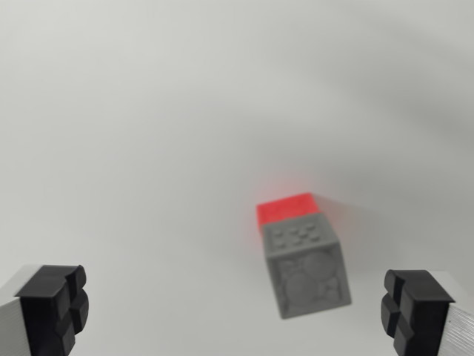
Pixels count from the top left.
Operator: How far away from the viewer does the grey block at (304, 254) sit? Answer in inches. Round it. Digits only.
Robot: 10
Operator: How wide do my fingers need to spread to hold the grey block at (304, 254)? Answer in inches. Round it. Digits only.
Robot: 2
